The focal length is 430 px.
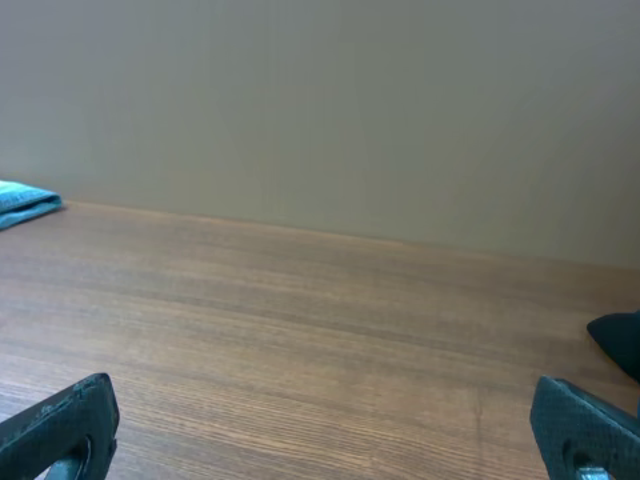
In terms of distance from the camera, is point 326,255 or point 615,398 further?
point 326,255

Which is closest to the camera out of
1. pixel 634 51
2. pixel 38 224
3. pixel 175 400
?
pixel 175 400

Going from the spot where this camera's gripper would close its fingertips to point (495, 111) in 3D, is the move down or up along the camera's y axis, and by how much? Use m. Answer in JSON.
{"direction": "up", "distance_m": 0.189}

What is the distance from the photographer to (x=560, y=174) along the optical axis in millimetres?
524

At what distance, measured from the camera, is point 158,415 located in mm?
324

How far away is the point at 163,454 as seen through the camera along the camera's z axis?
0.29m

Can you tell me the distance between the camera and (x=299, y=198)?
624 mm

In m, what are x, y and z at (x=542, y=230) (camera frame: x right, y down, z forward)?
(0.294, -0.013, 0.560)

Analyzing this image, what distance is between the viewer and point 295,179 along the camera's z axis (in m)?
0.61

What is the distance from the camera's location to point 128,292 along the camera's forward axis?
1.547 ft

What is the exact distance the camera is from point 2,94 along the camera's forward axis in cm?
66.7

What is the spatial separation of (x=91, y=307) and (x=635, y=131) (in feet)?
2.06

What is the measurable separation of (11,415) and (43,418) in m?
0.32

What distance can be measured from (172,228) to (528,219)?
48.9cm

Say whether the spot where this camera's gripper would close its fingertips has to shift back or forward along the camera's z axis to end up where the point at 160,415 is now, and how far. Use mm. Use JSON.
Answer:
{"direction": "forward", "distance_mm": 230}

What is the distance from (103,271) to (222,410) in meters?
0.27

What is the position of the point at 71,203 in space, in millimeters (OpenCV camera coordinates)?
(-394, -58, 697)

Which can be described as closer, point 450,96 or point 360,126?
point 450,96

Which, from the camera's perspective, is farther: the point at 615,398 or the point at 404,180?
the point at 404,180

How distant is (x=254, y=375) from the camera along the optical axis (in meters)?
0.36

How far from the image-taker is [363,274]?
52.6cm

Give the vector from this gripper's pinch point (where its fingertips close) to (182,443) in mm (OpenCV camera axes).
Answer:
(-99, 107, 208)

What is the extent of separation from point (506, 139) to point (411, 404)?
34.9 cm

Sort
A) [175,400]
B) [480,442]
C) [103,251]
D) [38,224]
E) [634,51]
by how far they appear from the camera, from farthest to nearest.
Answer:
[38,224] → [103,251] → [634,51] → [175,400] → [480,442]

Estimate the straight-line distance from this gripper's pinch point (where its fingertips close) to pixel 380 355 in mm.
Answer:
310

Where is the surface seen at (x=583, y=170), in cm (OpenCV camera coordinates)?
(32.2, -8.6, 51.5)

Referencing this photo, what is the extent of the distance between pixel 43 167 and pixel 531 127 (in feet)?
2.40
